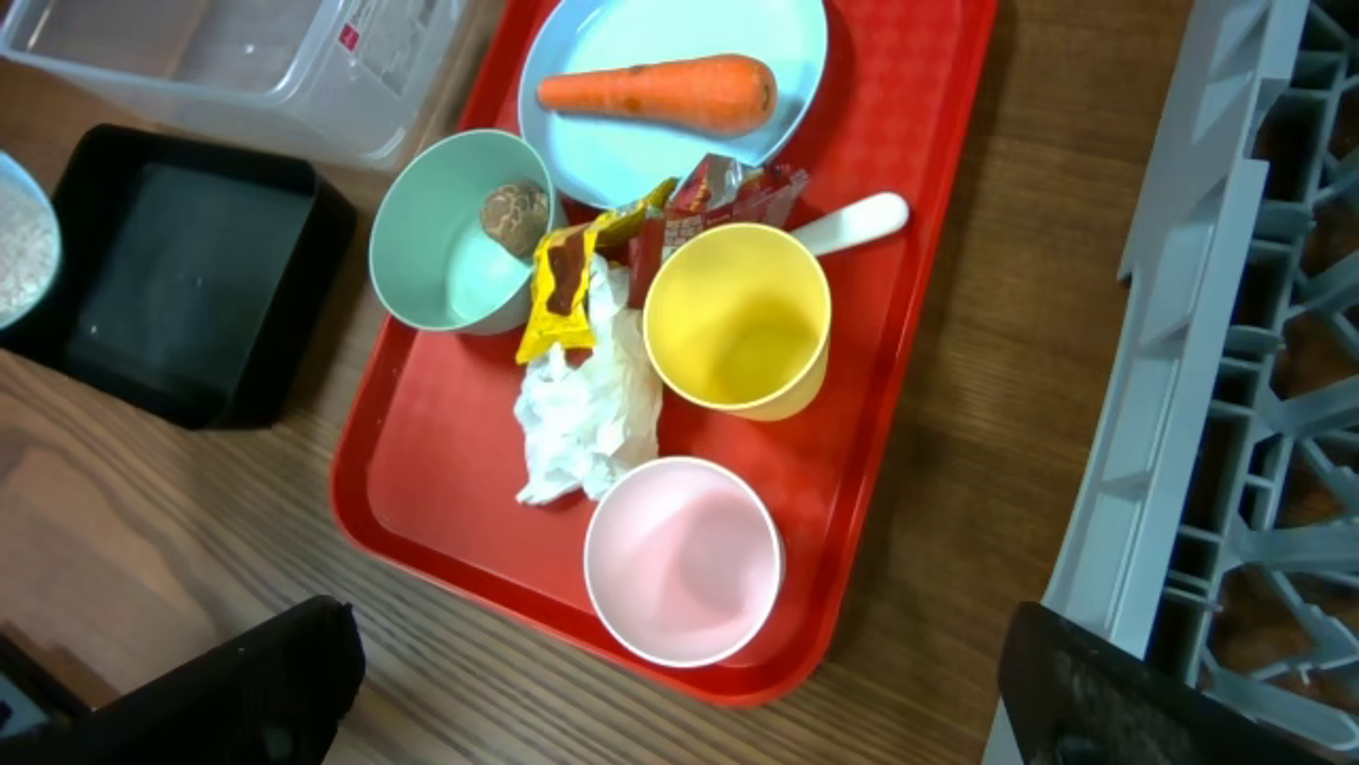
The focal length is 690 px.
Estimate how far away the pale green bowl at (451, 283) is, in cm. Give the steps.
True span: about 12.1 cm
Opposite edges: (428, 328), (505, 132)
Apparent span = sqrt((505 - 428)^2 + (328 - 132)^2) = 211 px
Distance = focal length * true span / apparent span = 690 * 12.1 / 211 = 39.6 cm
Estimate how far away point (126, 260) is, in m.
0.532
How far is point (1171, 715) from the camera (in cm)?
6.4
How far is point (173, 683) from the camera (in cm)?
6.7
